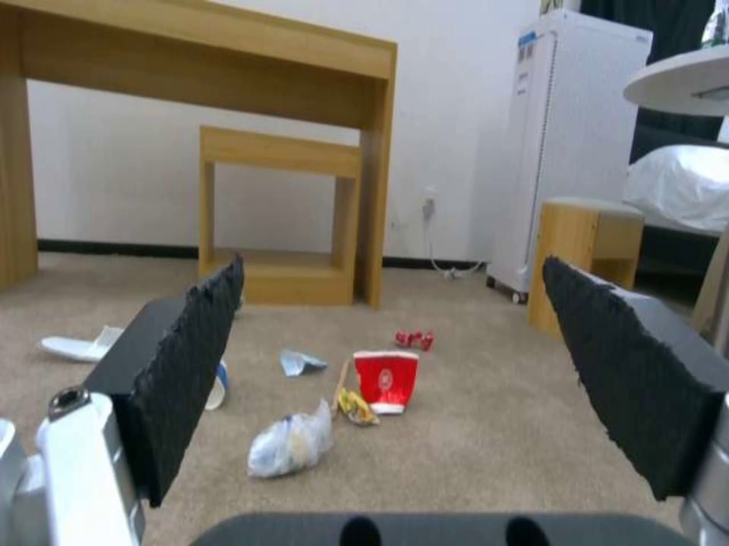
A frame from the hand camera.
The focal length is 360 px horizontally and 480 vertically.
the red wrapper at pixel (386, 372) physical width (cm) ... 13.9
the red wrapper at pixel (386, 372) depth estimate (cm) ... 87.3
